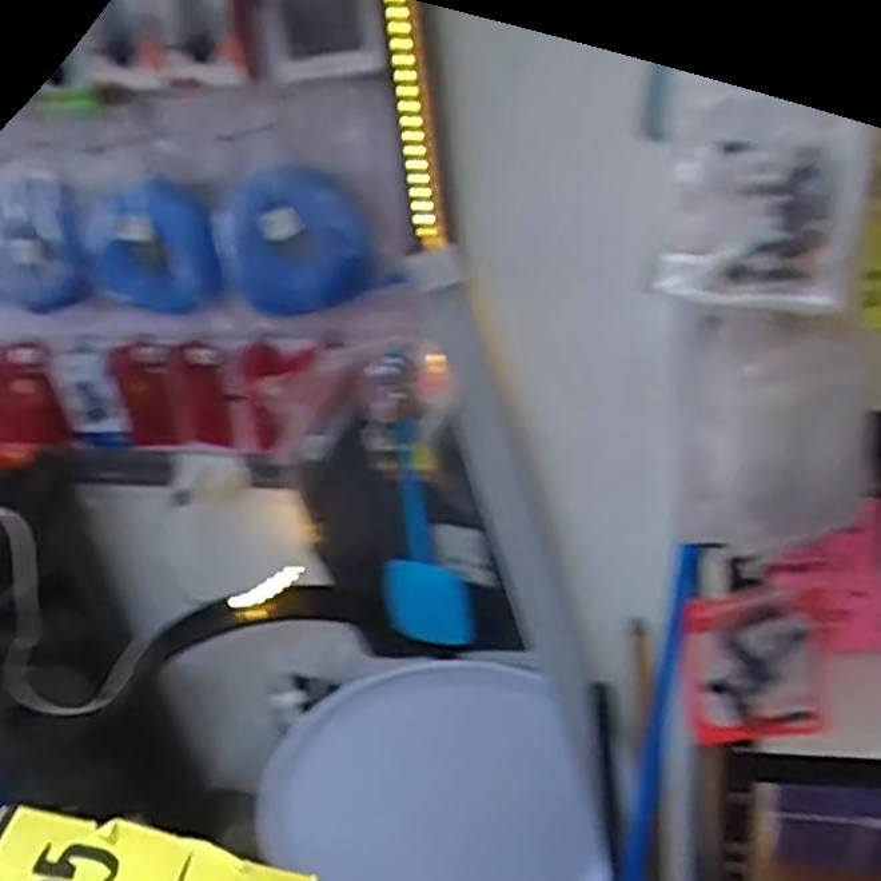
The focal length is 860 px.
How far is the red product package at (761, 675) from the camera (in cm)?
71.6
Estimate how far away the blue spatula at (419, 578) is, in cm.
119.0
